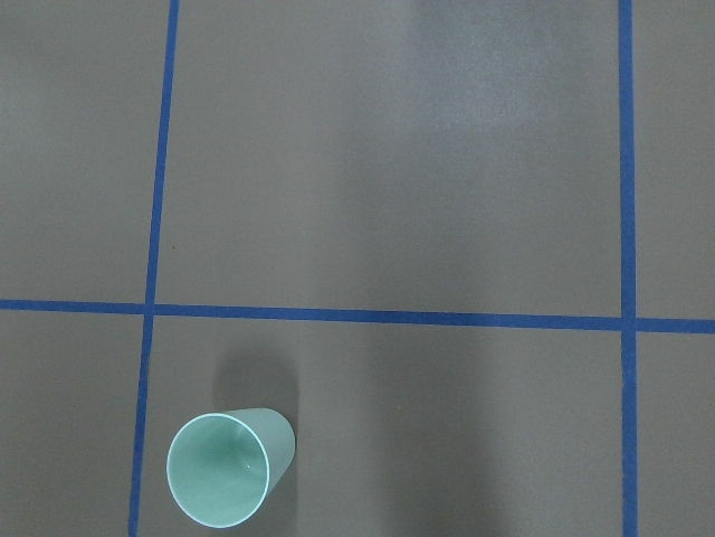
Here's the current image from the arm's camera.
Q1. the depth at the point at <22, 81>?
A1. I'd estimate 53.1 cm.

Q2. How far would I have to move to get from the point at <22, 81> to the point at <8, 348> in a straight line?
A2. Estimated: 27.4 cm.

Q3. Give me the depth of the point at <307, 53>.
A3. Looks like 46.4 cm.

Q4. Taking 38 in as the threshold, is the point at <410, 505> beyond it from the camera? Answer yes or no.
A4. no

